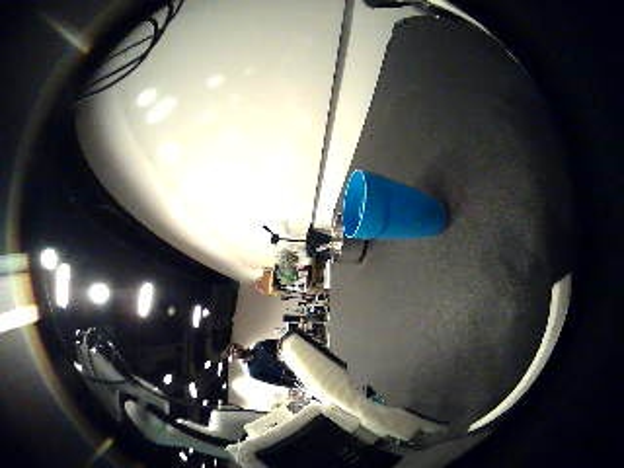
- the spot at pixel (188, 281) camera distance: 3.25 meters
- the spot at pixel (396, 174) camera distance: 0.29 meters
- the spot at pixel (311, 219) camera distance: 1.22 meters
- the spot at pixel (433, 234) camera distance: 0.17 meters
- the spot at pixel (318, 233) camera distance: 1.36 meters
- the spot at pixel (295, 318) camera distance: 4.41 meters
